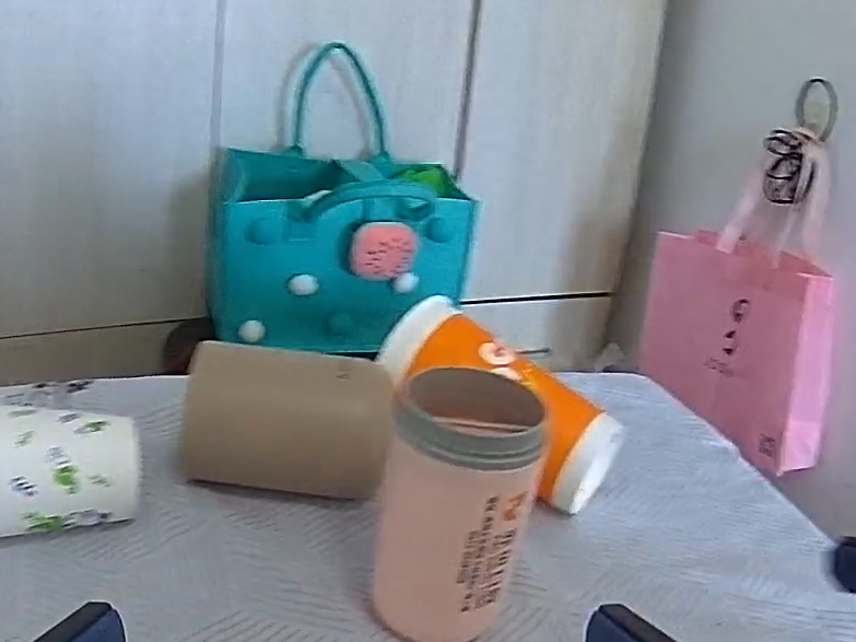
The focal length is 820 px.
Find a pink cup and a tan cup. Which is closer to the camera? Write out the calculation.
Pink cup: at (467, 432), depth ~ 29.5 cm
Tan cup: at (296, 422), depth ~ 41.3 cm
Comparison: 29.5 < 41.3
Closer to the camera: pink cup
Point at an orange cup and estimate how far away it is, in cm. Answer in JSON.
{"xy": [436, 333], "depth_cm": 47.2}
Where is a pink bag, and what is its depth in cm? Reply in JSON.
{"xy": [740, 313], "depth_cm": 99.5}
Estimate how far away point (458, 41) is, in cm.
102.8
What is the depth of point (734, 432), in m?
1.003
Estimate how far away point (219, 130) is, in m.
0.974
